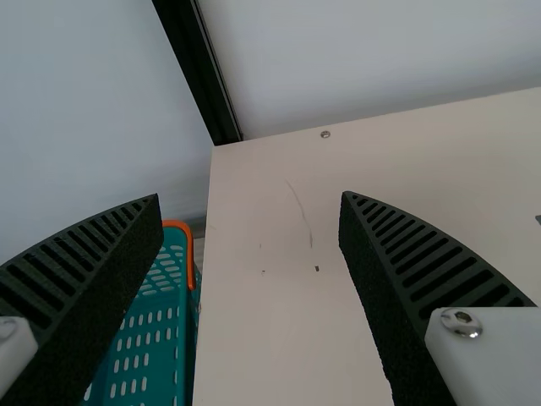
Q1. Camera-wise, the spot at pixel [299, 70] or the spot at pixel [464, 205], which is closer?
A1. The spot at pixel [464, 205]

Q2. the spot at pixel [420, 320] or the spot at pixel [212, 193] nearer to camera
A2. The spot at pixel [420, 320]

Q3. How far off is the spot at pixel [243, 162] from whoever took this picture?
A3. Around 0.473 m

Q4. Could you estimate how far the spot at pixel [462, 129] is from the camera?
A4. Around 0.434 m

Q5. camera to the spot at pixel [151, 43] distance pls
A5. Around 0.422 m

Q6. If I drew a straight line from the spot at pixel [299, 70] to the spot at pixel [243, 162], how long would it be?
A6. Around 0.155 m

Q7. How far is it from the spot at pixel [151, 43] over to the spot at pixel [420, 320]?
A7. Around 0.455 m

